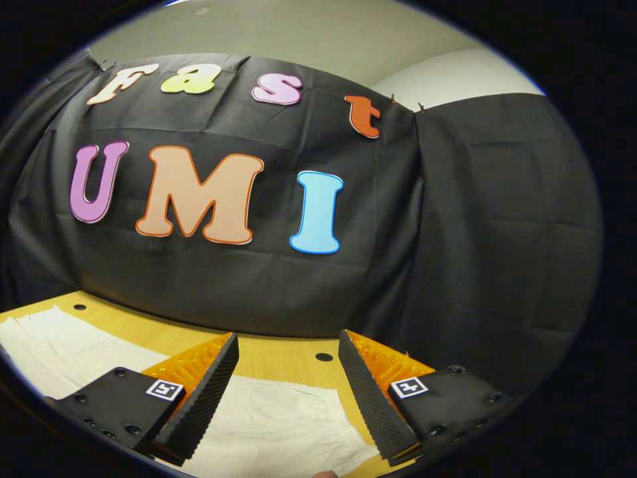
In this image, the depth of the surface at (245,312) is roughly 62 centimeters.
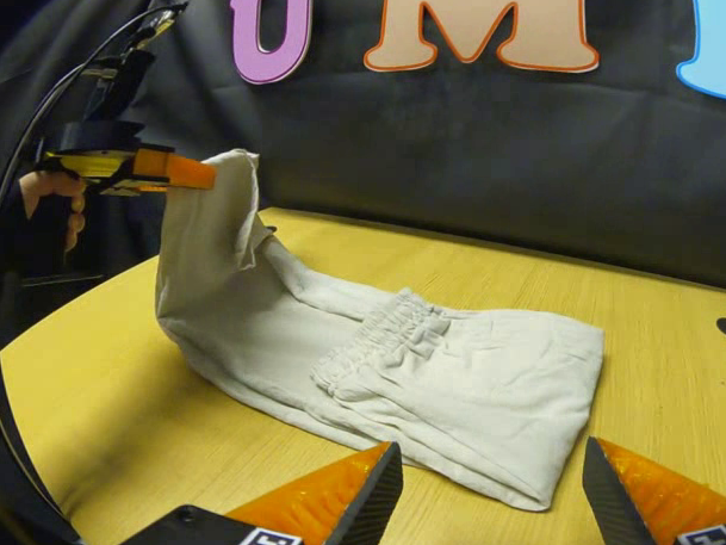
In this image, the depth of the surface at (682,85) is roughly 33 centimeters.
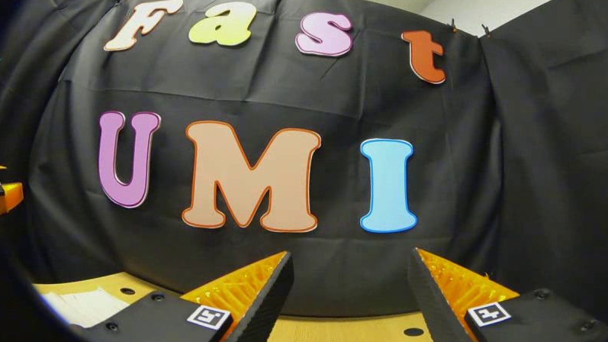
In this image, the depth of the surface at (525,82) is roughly 61 centimeters.
